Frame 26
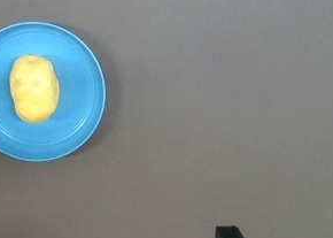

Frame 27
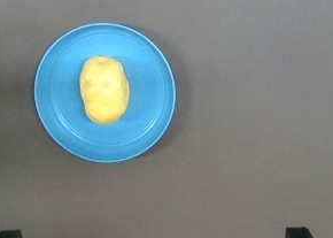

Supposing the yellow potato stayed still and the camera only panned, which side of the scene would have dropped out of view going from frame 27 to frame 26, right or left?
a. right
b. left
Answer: b
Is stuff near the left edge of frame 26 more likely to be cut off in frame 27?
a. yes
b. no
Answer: b
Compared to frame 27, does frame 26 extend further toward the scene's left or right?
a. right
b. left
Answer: a
